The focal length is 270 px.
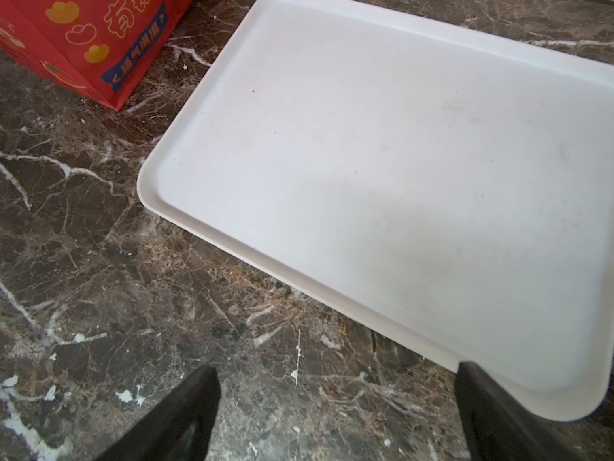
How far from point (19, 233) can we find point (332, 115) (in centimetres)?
31.4

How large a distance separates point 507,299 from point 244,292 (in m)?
0.198

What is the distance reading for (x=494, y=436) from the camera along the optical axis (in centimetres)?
6.9

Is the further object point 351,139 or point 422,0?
point 422,0

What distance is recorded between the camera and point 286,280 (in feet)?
0.681

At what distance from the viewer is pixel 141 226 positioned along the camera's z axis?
0.264m

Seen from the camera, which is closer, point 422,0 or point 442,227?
point 442,227

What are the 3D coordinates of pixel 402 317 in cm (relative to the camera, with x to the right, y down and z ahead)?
(7.0, 5.9, 19.3)

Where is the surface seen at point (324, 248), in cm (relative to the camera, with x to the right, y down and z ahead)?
(1.5, 1.3, 21.9)

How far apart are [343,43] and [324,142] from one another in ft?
0.370

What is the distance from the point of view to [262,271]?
8.38 inches

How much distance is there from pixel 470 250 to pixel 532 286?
4.6 cm

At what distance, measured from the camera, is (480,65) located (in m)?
0.234

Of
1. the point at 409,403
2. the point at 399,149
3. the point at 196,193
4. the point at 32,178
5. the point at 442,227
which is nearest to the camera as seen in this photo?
the point at 409,403

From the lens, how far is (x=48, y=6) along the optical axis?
0.238 metres

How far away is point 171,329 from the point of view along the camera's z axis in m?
0.231

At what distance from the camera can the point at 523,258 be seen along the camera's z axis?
184mm

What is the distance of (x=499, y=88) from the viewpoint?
0.224 meters

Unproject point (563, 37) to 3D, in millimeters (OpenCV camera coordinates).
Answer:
(249, -175, 230)

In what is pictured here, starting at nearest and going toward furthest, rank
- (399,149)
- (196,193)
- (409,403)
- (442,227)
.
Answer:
(409,403)
(442,227)
(399,149)
(196,193)

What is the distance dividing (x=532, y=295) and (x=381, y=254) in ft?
0.358

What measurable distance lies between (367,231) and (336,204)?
3.4cm

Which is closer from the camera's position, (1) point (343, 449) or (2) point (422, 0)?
(1) point (343, 449)
